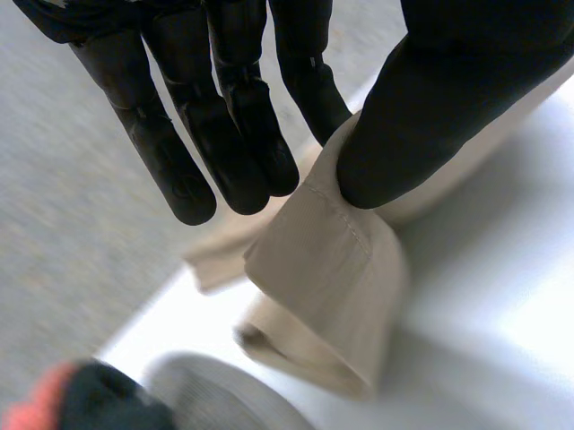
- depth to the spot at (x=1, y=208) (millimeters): 519
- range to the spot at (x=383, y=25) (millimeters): 831
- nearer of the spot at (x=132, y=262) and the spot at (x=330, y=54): spot at (x=132, y=262)
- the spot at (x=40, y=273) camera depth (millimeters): 545
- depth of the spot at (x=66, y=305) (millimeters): 564
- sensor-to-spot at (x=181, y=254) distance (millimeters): 644
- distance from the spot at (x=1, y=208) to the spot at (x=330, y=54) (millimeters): 673
